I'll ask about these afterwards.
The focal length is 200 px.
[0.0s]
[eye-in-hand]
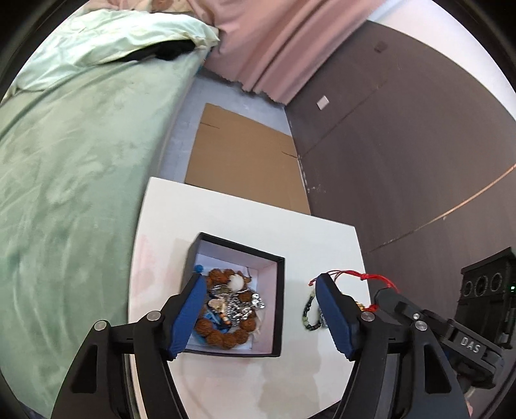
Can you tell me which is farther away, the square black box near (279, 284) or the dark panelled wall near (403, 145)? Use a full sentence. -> Ranking the square black box near (279, 284) and the dark panelled wall near (403, 145) by depth, the farther comes out as the dark panelled wall.
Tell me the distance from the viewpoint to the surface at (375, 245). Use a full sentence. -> Seen from the camera, the surface at (375, 245) lies at a depth of 71 cm.
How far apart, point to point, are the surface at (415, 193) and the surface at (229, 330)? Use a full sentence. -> In the real scene, the surface at (415, 193) and the surface at (229, 330) are separated by 77 cm, point to point.
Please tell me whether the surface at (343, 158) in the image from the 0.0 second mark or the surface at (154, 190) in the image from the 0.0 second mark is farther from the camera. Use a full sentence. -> In terms of distance to the camera, between the surface at (343, 158) in the image from the 0.0 second mark and the surface at (154, 190) in the image from the 0.0 second mark the larger belongs to the surface at (343, 158) in the image from the 0.0 second mark.
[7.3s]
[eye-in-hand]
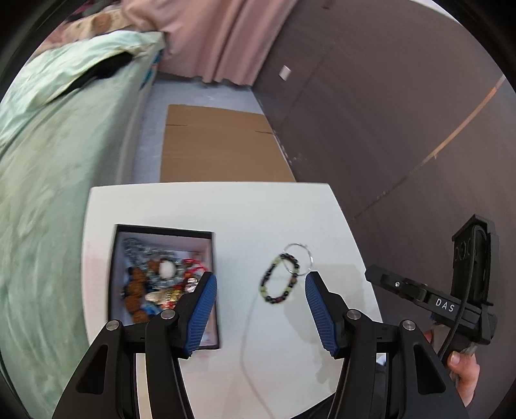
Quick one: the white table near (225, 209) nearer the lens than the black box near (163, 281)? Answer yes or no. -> no
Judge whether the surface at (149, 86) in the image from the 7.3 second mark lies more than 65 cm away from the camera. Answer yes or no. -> yes
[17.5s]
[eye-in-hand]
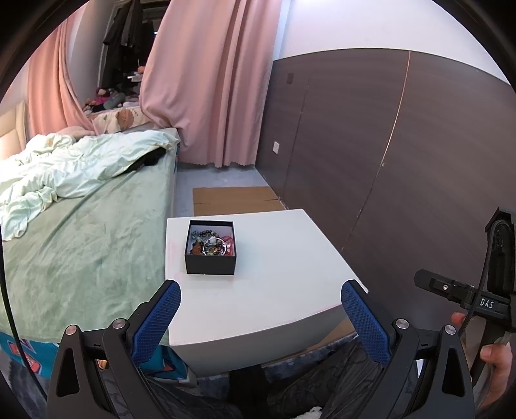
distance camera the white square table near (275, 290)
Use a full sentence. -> The white square table near (275, 290) lies at roughly 40 cm from the camera.
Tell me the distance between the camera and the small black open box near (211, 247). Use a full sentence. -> The camera sees the small black open box near (211, 247) at a depth of 44 cm.
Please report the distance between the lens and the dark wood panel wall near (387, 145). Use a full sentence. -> From the lens, the dark wood panel wall near (387, 145) is about 64 cm away.
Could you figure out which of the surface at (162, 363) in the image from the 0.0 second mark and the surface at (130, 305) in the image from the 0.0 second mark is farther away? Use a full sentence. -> Looking at the surface at (162, 363) in the image from the 0.0 second mark and the surface at (130, 305) in the image from the 0.0 second mark, the one further back is the surface at (130, 305) in the image from the 0.0 second mark.
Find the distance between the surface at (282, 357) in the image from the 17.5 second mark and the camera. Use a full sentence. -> The surface at (282, 357) in the image from the 17.5 second mark appears at a camera distance of 63 cm.
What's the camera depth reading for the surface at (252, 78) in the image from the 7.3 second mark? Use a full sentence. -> The depth of the surface at (252, 78) in the image from the 7.3 second mark is 130 cm.
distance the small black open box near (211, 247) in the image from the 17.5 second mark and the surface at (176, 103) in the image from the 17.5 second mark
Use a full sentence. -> Measured point to point, the small black open box near (211, 247) in the image from the 17.5 second mark and the surface at (176, 103) in the image from the 17.5 second mark are 154 cm apart.
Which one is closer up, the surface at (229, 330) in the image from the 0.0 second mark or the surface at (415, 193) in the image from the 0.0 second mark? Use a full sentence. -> Depth-wise, of the surface at (229, 330) in the image from the 0.0 second mark and the surface at (415, 193) in the image from the 0.0 second mark, the nearer is the surface at (229, 330) in the image from the 0.0 second mark.
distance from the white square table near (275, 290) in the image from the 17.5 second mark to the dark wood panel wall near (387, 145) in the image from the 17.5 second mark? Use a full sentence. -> The straight-line distance between the white square table near (275, 290) in the image from the 17.5 second mark and the dark wood panel wall near (387, 145) in the image from the 17.5 second mark is 71 cm.
